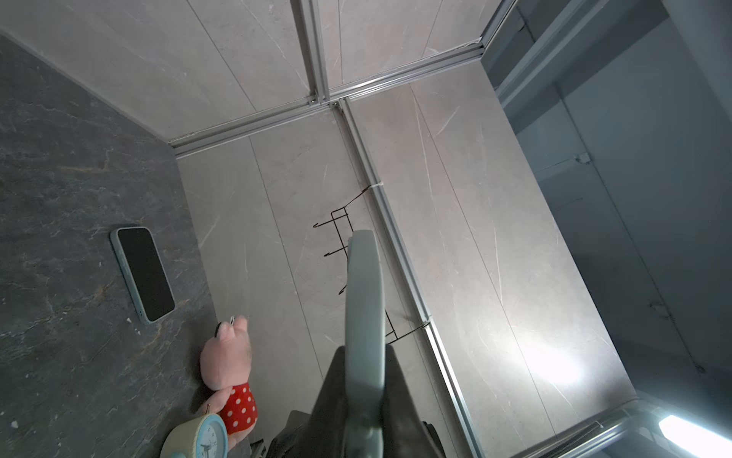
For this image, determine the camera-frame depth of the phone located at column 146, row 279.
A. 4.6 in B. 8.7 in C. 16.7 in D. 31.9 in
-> C
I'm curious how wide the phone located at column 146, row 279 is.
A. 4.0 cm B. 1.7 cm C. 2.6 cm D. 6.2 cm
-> D
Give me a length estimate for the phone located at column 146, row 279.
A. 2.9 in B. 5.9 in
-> B
